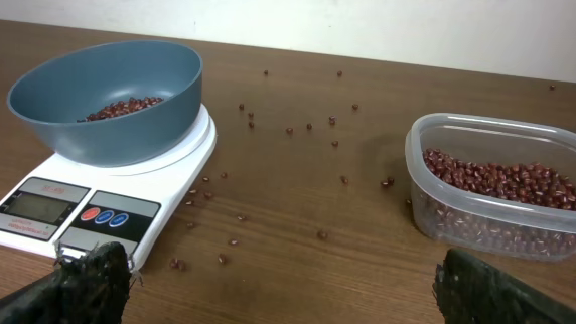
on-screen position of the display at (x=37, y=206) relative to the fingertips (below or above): Above.
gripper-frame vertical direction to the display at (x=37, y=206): Down.
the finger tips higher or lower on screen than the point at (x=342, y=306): Higher.
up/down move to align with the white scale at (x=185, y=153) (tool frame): Down 7.5 cm.
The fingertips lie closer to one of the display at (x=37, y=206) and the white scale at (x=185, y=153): the white scale.
